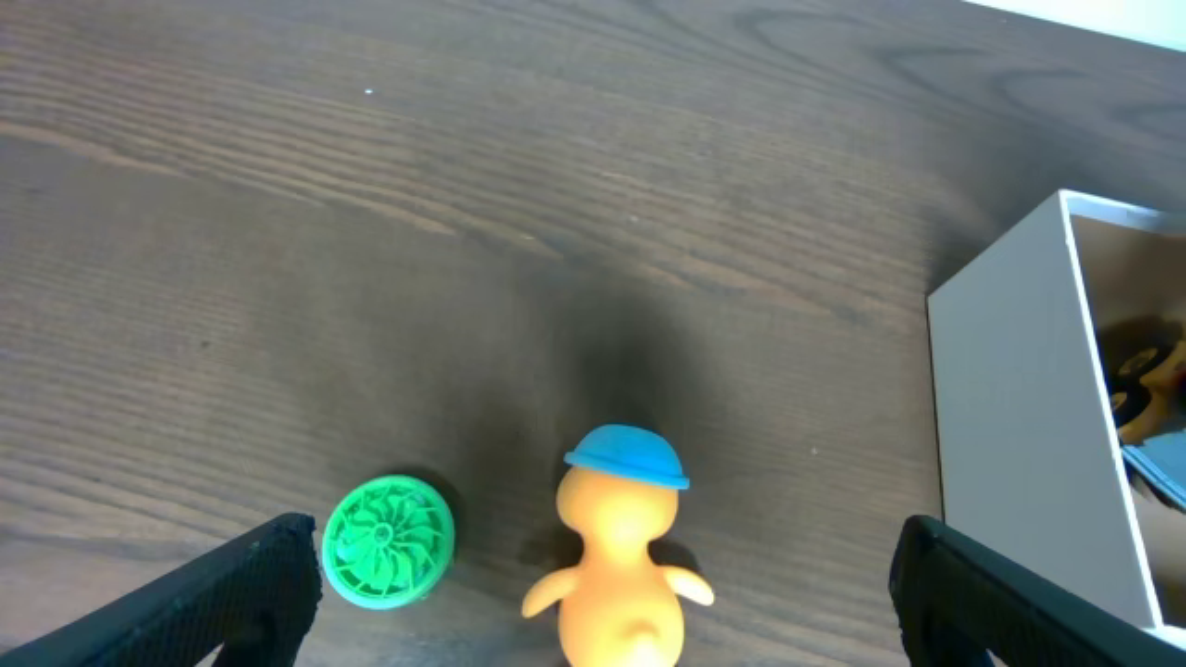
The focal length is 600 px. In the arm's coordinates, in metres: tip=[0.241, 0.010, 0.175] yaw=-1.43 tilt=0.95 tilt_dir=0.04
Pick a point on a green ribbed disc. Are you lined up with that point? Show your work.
Green ribbed disc: at (388, 543)
Going straight down, the gripper lands at: (537, 609)
Error right in the picture ≈ -0.061 m
Error up in the picture ≈ 0.023 m
Picture right, in the arm's axes = (cos(yaw), sin(yaw)) = (cos(-1.43), sin(-1.43)) = (0.140, -0.990)
Picture up, in the arm's axes = (-sin(yaw), cos(yaw)) = (0.990, 0.140)
Move = error right · picture right + error up · picture up = -0.061 · (0.140, -0.990) + 0.023 · (0.990, 0.140) = (0.014, 0.064) m
Goal = tip + move = (0.241, 0.010) + (0.014, 0.064) = (0.255, 0.074) m
Length of the move = √(0.014² + 0.064²) = 0.066 m
Lined up (within 0.02 m)? 0.066 ≥ 0.02, so no
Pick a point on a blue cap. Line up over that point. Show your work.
Blue cap: at (629, 454)
Going straight down, the gripper lands at: (537, 609)
Error right in the picture ≈ 0.033 m
Error up in the picture ≈ 0.058 m
Picture right, in the arm's axes = (cos(yaw), sin(yaw)) = (cos(-1.43), sin(-1.43)) = (0.140, -0.990)
Picture up, in the arm's axes = (-sin(yaw), cos(yaw)) = (0.990, 0.140)
Move = error right · picture right + error up · picture up = 0.033 · (0.140, -0.990) + 0.058 · (0.990, 0.140) = (0.062, -0.025) m
Goal = tip + move = (0.241, 0.010) + (0.062, -0.025) = (0.303, -0.015) m
Length of the move = √(0.062² + (-0.025)²) = 0.067 m
Lined up already (within 0.02 m)? 0.067 ≥ 0.02, so no
